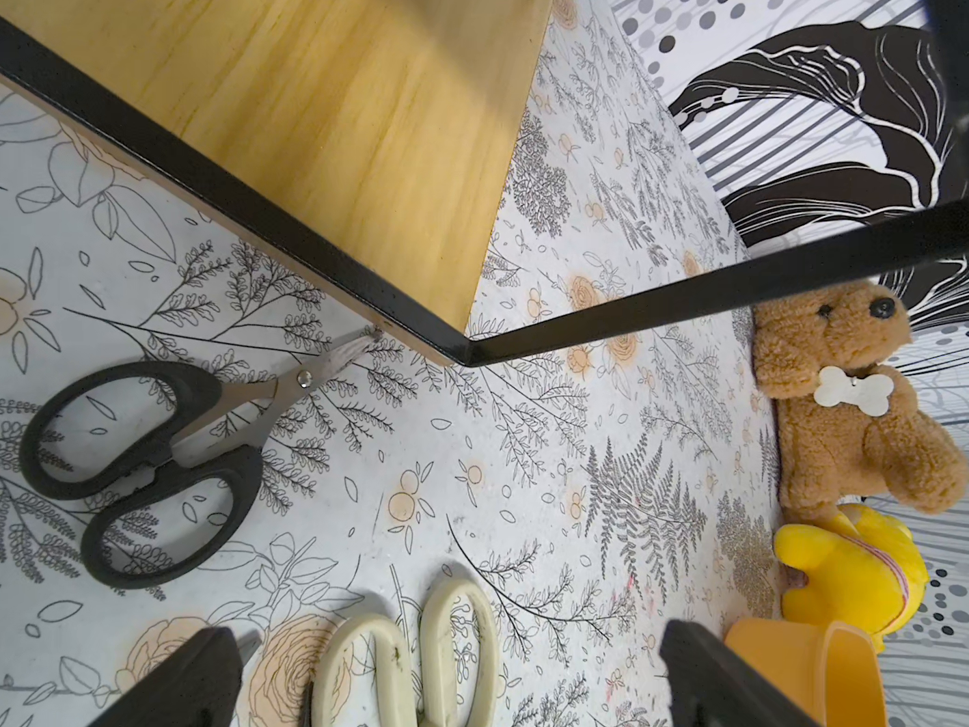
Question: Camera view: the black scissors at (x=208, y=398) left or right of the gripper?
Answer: For the black scissors at (x=208, y=398), it's left.

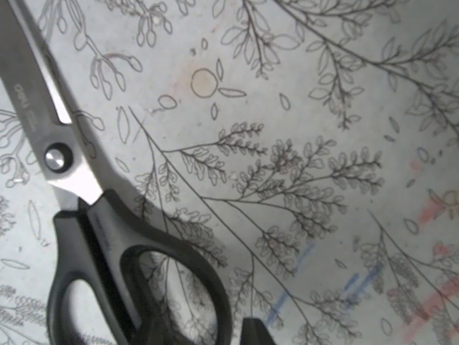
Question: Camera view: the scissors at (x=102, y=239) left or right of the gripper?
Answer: For the scissors at (x=102, y=239), it's left.

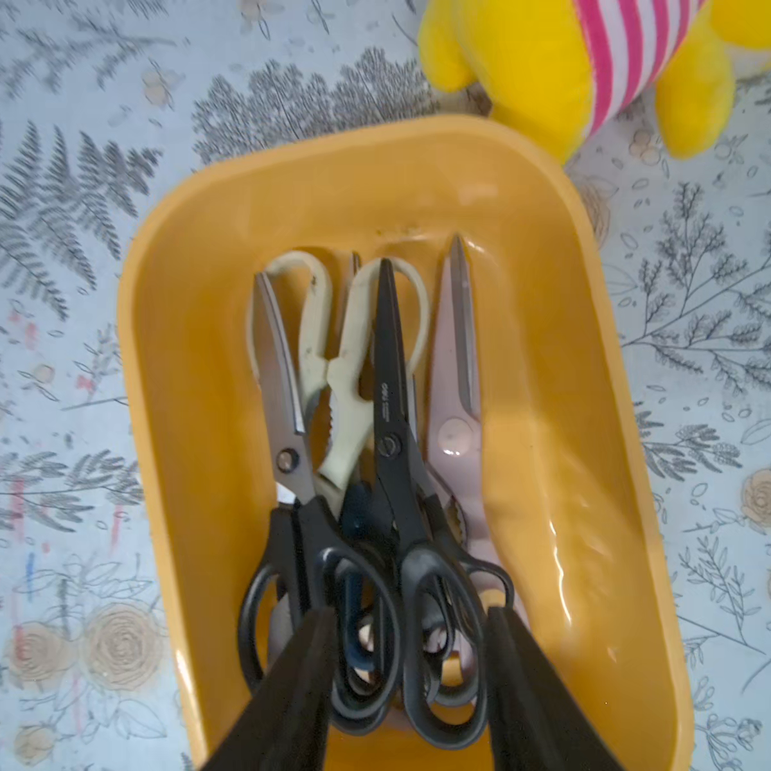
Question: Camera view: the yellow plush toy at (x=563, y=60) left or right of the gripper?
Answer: For the yellow plush toy at (x=563, y=60), it's right.

